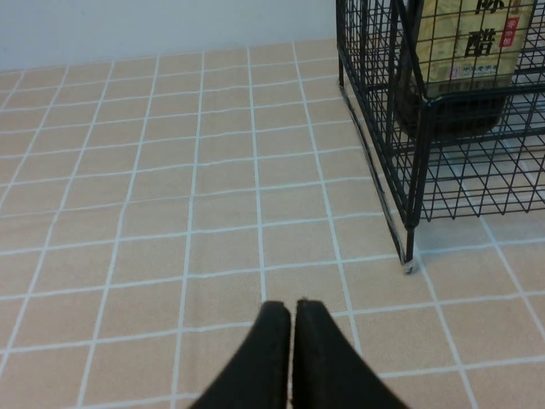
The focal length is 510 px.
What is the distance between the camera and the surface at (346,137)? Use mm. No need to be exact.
It's about 411 millimeters away.
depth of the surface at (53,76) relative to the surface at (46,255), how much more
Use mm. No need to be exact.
It's 204 millimeters farther away.
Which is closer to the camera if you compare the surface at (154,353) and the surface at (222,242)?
The nearer one is the surface at (154,353).
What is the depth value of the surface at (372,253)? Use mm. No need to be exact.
It's roughly 314 millimeters from the lens.
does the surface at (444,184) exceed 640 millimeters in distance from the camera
Nope
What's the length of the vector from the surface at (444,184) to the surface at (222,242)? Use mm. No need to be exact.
~158 millimeters
